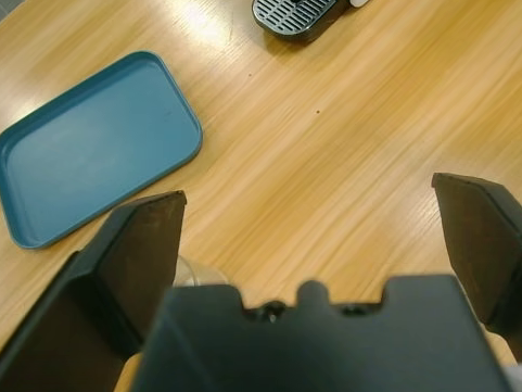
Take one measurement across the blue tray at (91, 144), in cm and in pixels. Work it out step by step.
True size ≈ 24.4 cm
Edge pixels: (1, 202), (181, 93)
Size in pixels = √((181 − 1)² + (202 − 93)²) = 210 px
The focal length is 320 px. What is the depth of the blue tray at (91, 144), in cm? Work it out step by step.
Distance from the camera = focal length × true size ÷ size in pixels = 320 × 24.4 ÷ 210 = 37.2 cm
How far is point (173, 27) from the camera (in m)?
0.415
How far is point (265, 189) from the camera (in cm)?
34.3
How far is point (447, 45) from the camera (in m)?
0.363
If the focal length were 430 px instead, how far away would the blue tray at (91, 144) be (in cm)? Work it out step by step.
Distance from the camera = focal length × true size ÷ size in pixels = 430 × 24.4 ÷ 210 = 50.0 cm
